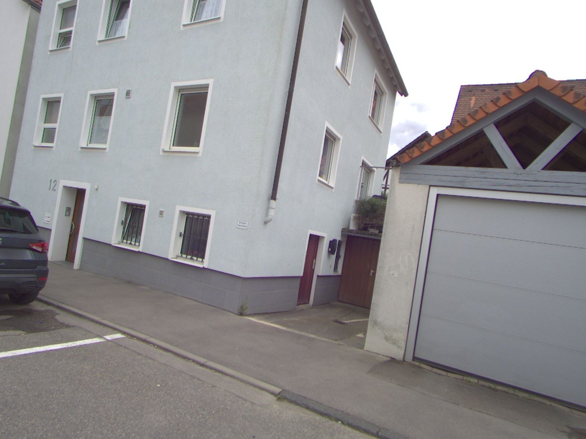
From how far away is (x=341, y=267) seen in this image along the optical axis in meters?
11.3

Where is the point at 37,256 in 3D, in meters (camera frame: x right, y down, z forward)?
(-3.64, 0.51, 4.95)

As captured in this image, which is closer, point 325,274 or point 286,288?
point 286,288

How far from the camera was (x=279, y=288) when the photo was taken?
26.1 ft

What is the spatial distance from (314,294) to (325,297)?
2.56ft

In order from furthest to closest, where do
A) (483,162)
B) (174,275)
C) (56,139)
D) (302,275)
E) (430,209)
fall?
1. (56,139)
2. (302,275)
3. (174,275)
4. (483,162)
5. (430,209)

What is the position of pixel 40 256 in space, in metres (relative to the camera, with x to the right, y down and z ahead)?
(-3.60, 0.51, 4.96)

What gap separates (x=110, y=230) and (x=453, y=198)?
734cm

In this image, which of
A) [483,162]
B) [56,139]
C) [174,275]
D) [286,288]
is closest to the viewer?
[483,162]

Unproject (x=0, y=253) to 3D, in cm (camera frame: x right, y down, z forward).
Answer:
(-382, 43, 452)

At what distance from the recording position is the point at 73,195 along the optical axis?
9733mm

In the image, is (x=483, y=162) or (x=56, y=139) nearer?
(x=483, y=162)

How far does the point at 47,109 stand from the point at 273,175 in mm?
8155

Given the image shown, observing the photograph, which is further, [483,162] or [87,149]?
[87,149]

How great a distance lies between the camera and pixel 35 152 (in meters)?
10.3

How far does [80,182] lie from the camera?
9104 millimetres

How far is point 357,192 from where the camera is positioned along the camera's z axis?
11.6 m

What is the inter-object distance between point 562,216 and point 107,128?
962cm

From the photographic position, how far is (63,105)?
984 centimetres

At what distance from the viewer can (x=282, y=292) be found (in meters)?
7.99

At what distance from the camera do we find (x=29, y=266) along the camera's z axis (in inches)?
189

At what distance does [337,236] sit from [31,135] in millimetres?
9542

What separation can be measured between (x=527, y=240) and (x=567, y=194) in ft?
2.30
